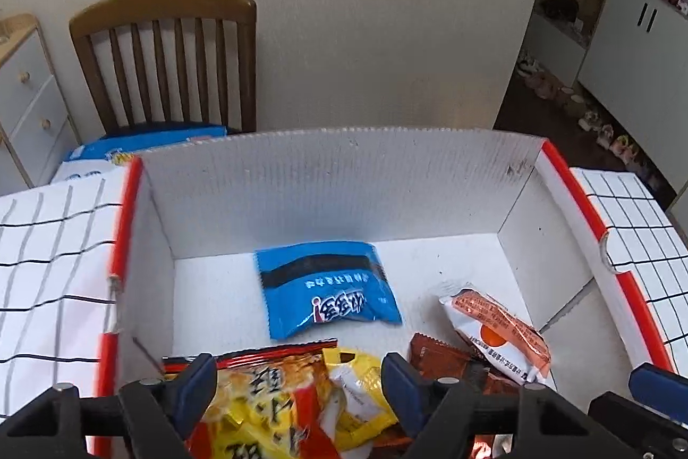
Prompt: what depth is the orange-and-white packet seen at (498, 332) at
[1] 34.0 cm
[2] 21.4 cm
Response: [2]

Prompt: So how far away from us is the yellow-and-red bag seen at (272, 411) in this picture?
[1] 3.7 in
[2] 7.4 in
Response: [2]

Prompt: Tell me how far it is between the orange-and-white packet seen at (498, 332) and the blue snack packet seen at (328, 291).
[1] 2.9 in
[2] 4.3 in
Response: [2]

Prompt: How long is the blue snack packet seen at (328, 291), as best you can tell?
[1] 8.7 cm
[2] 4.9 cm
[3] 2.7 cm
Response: [1]

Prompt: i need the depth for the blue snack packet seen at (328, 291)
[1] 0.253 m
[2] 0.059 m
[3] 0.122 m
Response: [1]

